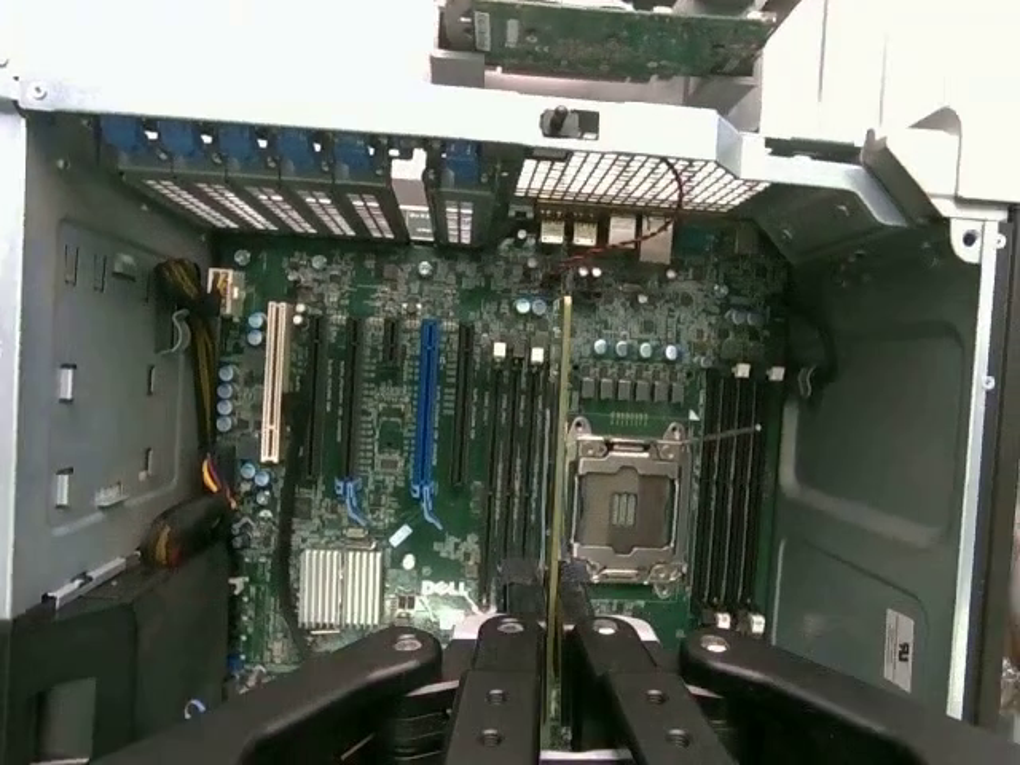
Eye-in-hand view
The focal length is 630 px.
To bring the motherboard at <448, 418> to the CPU socket, should the robot move it toward the left or the right side of the image? Format: JSON
Answer:
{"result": "right"}
Can you tell me if the CPU socket is narrow enough for a gripper that opens to 3 cm? Format: JSON
Answer:
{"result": false}
